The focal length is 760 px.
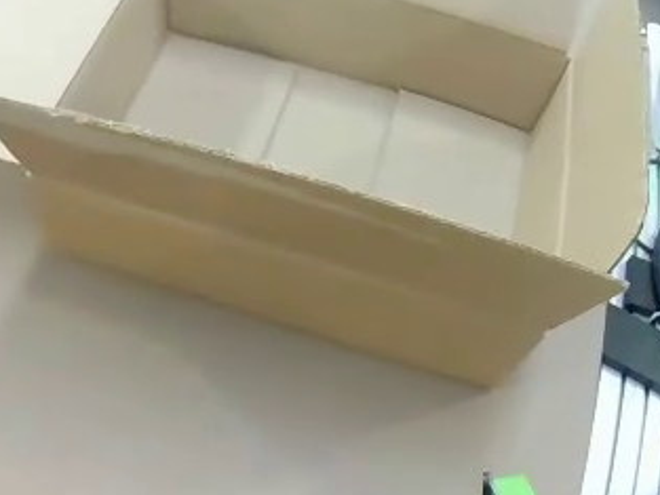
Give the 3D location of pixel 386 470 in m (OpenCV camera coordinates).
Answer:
(0.042, 0.153, 0.512)

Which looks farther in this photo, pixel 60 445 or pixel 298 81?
pixel 298 81

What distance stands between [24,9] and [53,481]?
34.9 centimetres

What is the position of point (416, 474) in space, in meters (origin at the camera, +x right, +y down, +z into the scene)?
(0.063, 0.156, 0.514)

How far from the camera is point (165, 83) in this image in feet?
2.139

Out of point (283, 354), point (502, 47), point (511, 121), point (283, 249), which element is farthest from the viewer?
point (511, 121)

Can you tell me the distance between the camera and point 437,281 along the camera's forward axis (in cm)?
42.6

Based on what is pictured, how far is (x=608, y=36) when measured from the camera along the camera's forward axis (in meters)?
0.500

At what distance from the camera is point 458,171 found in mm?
647

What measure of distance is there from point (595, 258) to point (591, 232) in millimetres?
28

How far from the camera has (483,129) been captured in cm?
67.4

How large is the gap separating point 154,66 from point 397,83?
217mm

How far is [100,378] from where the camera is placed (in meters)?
0.512

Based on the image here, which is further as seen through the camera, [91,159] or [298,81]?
[298,81]

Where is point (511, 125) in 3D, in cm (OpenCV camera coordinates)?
(16.7, -11.1, 68.0)

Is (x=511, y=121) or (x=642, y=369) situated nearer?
(x=511, y=121)

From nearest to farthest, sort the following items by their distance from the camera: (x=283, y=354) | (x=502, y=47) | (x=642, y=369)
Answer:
(x=283, y=354) < (x=502, y=47) < (x=642, y=369)

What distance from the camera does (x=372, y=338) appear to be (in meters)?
0.531

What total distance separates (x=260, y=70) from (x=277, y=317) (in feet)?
0.803

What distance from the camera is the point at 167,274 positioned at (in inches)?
21.16

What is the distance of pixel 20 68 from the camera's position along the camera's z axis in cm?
49.8

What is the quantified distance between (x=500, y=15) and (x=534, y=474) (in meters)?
0.464

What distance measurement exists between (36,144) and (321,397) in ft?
0.865
